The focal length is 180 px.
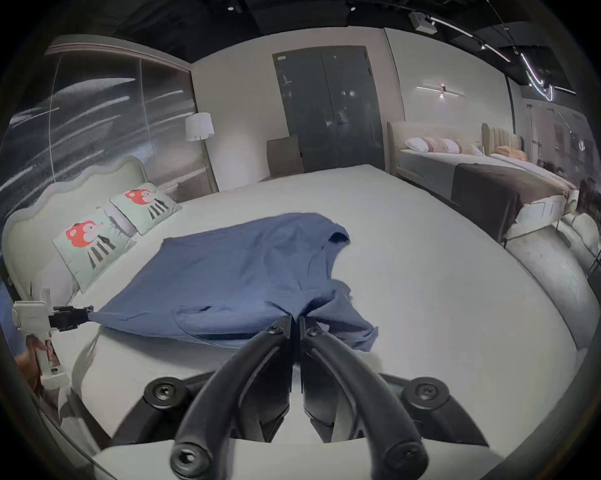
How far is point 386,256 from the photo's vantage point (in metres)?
0.324

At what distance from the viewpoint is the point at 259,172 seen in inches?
106.44

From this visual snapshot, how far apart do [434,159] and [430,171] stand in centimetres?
16.6

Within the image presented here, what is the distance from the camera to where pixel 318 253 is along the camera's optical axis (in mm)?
353

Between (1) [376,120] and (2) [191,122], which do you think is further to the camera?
(1) [376,120]

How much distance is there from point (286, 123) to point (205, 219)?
228.9 cm

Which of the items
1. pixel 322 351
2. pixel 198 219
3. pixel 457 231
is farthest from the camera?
pixel 198 219

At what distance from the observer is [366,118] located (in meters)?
2.274

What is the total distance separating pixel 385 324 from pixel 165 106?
291.8 cm

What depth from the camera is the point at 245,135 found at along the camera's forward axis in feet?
7.912

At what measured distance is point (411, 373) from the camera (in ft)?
0.457

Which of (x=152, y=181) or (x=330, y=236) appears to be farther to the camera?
(x=152, y=181)

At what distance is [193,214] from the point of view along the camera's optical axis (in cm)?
90.8

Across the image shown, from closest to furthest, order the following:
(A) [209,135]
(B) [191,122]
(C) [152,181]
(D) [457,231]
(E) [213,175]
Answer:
(D) [457,231] → (C) [152,181] → (B) [191,122] → (A) [209,135] → (E) [213,175]

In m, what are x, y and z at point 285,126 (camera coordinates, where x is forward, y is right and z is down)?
(2.378, -0.230, -1.699)

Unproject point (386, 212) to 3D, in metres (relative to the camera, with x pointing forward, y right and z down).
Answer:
(0.485, 0.248, -0.079)

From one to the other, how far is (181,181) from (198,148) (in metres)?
0.758

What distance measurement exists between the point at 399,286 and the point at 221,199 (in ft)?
3.550

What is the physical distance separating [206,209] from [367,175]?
0.912 m

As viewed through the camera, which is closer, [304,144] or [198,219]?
[198,219]

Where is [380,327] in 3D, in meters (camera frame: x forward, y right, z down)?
(0.203, 0.103, 0.113)

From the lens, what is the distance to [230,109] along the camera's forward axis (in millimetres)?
2204

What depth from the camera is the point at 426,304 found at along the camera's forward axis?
0.211 m
